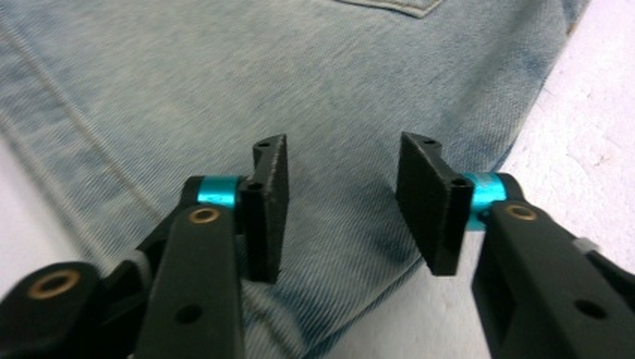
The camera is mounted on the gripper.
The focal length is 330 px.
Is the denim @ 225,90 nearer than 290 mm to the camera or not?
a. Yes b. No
a

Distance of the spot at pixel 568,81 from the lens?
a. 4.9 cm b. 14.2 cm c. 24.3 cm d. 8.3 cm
b

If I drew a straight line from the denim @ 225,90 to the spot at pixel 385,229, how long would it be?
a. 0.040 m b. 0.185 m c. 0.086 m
c

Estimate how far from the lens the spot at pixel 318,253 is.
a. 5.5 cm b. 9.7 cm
b

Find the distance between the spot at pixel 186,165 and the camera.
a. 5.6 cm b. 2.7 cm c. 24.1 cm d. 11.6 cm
d

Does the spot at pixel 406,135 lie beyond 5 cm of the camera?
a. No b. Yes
b

